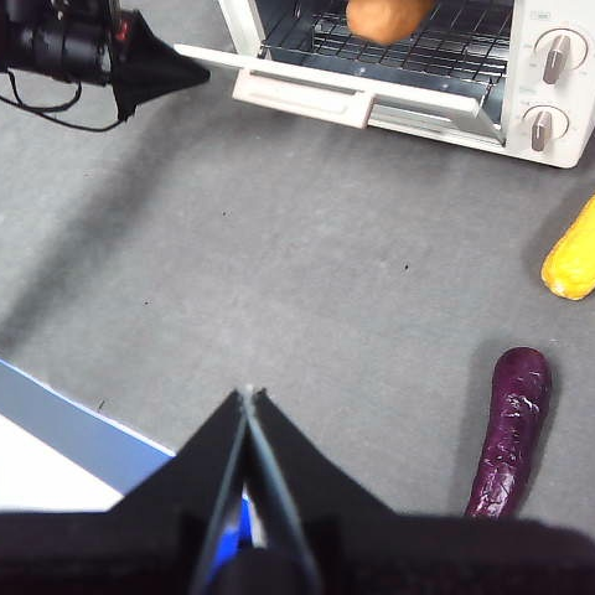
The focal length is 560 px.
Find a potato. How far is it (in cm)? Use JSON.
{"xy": [383, 21], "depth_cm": 47.9}
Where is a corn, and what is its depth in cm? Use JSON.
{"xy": [579, 260], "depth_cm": 45.7}
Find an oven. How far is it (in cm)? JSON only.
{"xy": [507, 77], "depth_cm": 47.1}
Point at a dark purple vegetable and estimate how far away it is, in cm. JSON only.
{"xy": [521, 377], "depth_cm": 42.3}
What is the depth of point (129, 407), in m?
0.545
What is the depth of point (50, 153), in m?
0.773
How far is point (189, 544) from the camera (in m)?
0.063
